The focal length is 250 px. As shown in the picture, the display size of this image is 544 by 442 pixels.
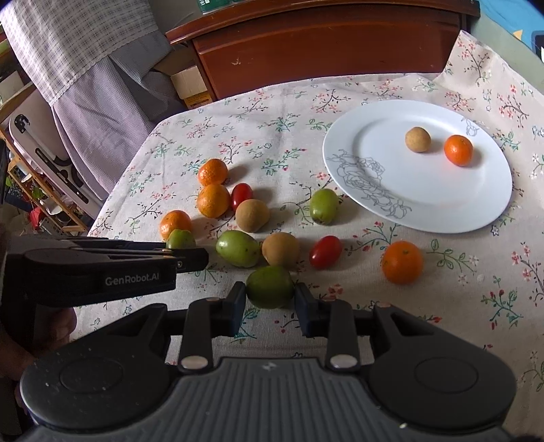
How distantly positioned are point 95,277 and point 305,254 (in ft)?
0.489

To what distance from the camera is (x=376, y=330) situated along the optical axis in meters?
0.077

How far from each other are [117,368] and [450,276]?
0.653 feet

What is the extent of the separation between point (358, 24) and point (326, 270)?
0.349 meters

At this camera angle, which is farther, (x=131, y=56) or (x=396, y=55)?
(x=131, y=56)

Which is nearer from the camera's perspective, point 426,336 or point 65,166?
point 426,336

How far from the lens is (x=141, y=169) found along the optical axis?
36.0 centimetres

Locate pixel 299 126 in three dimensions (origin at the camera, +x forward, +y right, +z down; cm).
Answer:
(30.6, 4.0, -13.1)

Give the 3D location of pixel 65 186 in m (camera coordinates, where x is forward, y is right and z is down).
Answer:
(0.645, -0.685, -0.144)

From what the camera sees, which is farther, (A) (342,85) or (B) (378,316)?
(A) (342,85)

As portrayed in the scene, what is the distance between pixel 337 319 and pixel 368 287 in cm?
9.8

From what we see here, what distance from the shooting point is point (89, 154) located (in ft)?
1.775

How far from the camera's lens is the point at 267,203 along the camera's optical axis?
0.792ft

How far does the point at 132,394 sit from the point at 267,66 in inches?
17.10

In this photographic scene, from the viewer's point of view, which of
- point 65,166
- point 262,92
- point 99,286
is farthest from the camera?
point 65,166

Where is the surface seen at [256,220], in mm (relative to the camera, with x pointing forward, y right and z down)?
(213, -10, -7)

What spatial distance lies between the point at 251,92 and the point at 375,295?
1.240ft

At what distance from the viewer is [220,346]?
16.7 cm

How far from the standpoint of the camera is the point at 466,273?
0.145 meters

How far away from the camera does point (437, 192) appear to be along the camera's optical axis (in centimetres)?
18.9

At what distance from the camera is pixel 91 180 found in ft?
2.080

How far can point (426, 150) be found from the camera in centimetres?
21.3

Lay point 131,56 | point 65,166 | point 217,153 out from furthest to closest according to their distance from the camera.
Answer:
point 65,166 → point 131,56 → point 217,153
